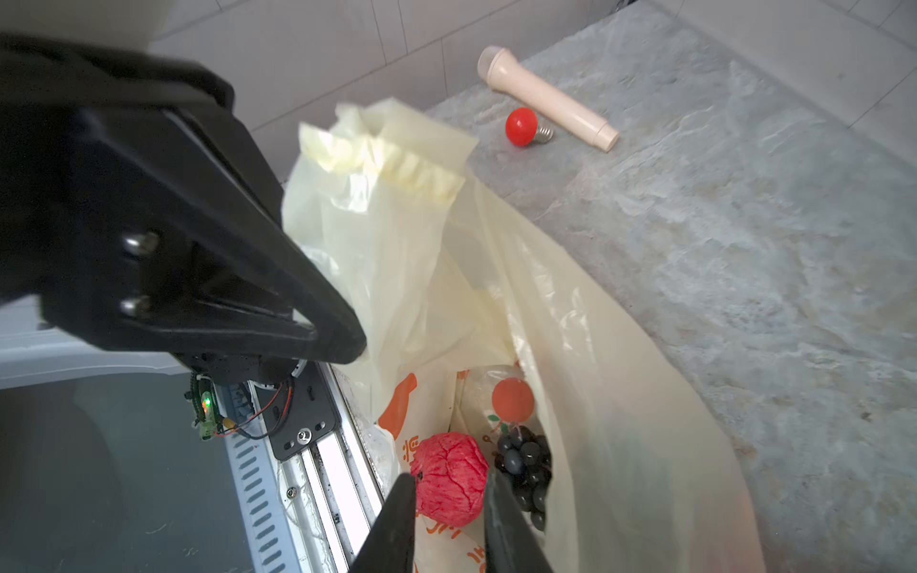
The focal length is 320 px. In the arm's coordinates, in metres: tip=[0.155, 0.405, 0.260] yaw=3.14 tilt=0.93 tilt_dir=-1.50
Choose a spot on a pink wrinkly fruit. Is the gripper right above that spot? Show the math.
Pink wrinkly fruit: pixel (449, 500)
Going straight down, the gripper lands at: (469, 478)
Offset right in the image ≈ -0.016 m
Offset up in the image ≈ -0.014 m
Image right, in the arm's axes = (cos(yaw), sin(yaw)) = (cos(3.14), sin(3.14)) = (-1.000, 0.002)
Image up, in the arm's axes = (-sin(yaw), cos(yaw)) = (-0.002, -1.000)
Move = offset right * image right + offset up * image up = -0.016 * (-1.000, 0.002) + (-0.014) * (-0.002, -1.000) = (0.016, 0.014) m
New position = tip + move = (0.155, 0.405) + (0.016, 0.014) = (0.171, 0.419) m
Length of the move = sqrt(0.016^2 + 0.014^2) = 0.021 m
Lined up (within 0.02 m)? 0.021 >= 0.02, so no
